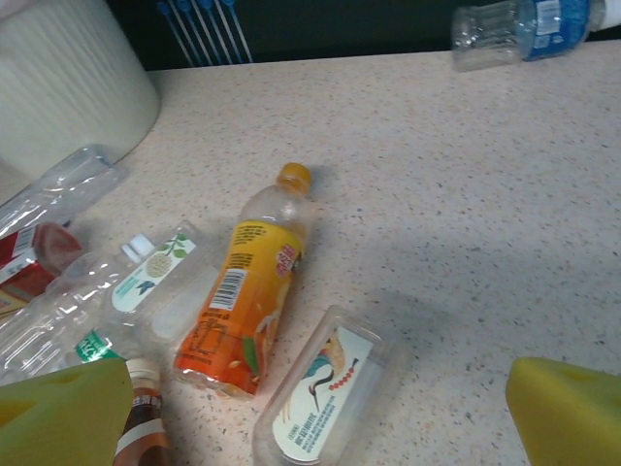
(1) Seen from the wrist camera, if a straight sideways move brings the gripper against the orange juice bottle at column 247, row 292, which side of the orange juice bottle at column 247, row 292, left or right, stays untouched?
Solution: left
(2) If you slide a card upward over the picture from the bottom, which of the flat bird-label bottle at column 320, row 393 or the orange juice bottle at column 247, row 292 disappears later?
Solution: the orange juice bottle
